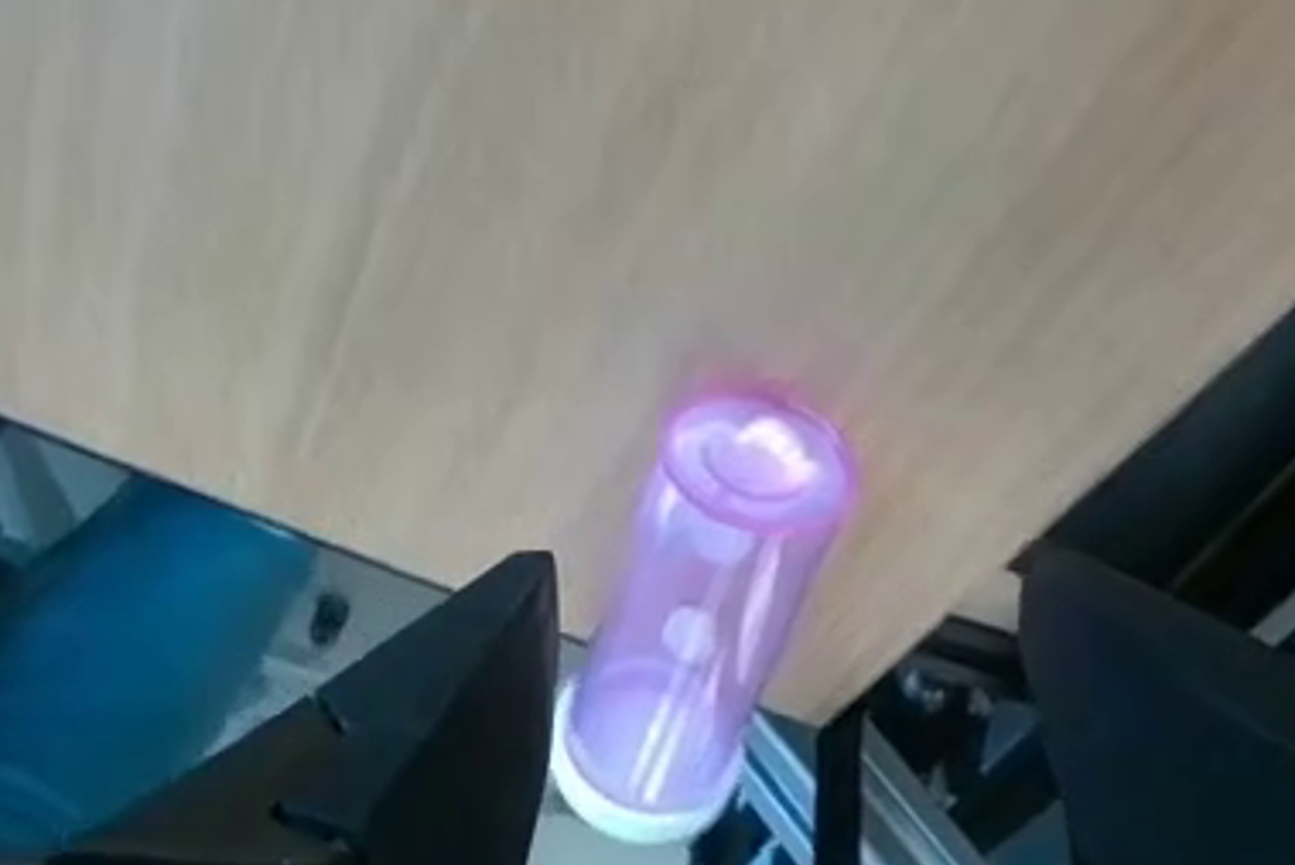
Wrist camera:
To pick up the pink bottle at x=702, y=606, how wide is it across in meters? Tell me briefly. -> roughly 0.023 metres
